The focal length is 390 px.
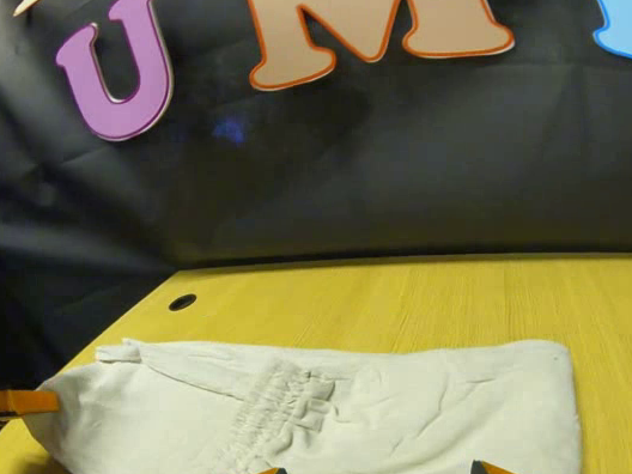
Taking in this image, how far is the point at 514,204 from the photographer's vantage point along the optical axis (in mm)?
513

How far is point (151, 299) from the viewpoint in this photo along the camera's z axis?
0.774 metres

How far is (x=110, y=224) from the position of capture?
0.717 m

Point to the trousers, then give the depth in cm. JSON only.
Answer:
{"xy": [382, 424], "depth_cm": 26.8}

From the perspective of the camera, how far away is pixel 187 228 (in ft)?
2.330

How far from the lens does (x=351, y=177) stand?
577 mm

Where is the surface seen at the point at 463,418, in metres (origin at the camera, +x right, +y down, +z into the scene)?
(0.111, 0.154, 0.244)

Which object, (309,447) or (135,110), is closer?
(309,447)

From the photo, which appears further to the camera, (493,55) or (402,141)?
(402,141)

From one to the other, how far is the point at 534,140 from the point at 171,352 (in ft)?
1.963

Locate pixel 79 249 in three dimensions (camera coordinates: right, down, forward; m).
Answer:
(-0.529, 0.000, 0.741)

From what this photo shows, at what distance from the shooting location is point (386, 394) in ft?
0.981

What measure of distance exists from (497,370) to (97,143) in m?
0.751

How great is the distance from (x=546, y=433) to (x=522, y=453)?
2.5 cm

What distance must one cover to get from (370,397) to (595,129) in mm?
490

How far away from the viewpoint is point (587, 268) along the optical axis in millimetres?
463

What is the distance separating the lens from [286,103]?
53.8 centimetres
